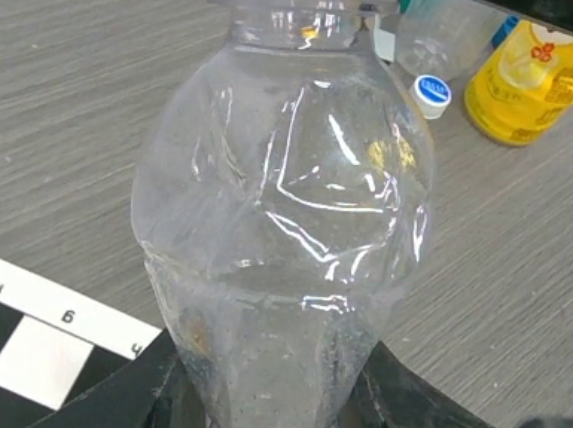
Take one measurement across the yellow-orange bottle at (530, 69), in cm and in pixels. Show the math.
Real size: about 6.2 cm
Endpoints: (503, 41), (567, 106)
Size in the image = sqrt((567 - 503)^2 + (106 - 41)^2) = 91 px
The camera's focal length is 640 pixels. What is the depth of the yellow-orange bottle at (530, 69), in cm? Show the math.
Distance from the camera = focal length * real size / size in the image = 640 * 6.2 / 91 = 43.6 cm
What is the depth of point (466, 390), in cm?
36.6
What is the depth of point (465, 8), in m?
0.45
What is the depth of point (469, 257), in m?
0.41
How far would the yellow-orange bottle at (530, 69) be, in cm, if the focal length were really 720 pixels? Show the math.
Distance from the camera = focal length * real size / size in the image = 720 * 6.2 / 91 = 49.1 cm
